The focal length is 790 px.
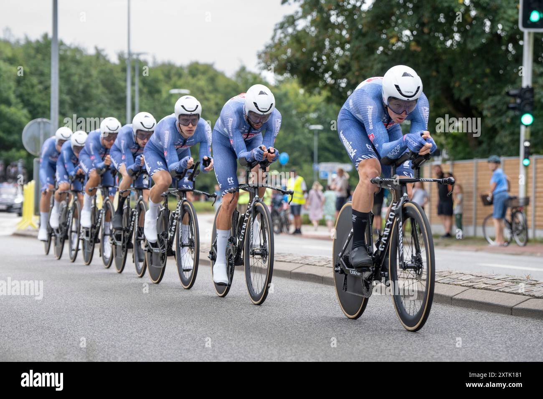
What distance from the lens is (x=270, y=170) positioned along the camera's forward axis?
2719 inches

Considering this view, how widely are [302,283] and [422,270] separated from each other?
3474mm

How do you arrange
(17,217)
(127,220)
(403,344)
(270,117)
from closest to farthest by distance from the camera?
(403,344) → (270,117) → (127,220) → (17,217)

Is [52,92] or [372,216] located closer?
[372,216]

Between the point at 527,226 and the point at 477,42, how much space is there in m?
6.04

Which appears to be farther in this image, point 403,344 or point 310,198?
point 310,198

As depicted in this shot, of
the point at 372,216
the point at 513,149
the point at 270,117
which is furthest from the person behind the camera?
the point at 513,149

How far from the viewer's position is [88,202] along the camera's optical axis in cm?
1177

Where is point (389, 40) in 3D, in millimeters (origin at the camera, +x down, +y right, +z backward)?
(-4806, 3556, -23922)

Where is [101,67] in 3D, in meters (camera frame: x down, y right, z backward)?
(-13.06, -16.86, -78.38)

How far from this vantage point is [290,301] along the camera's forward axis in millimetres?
7430

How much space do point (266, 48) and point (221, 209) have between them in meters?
21.5

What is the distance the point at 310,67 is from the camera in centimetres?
2812

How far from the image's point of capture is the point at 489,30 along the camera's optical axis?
2194cm

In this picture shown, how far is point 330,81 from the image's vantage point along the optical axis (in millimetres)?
28781

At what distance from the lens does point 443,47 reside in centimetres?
2447

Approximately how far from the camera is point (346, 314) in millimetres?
6430

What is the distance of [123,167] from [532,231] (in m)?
12.2

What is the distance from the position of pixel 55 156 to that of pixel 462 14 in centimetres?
1350

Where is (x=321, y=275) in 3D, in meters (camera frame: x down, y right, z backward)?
(0.85, 0.56, -8.80)

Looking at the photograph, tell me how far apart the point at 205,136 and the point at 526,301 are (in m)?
3.89

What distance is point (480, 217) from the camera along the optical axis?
21.3 meters
